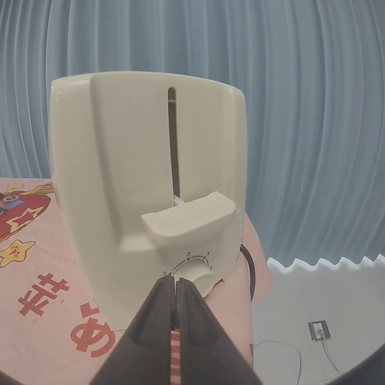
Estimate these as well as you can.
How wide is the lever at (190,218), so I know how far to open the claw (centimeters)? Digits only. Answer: 2.4
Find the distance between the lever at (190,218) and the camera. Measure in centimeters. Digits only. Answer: 9.0
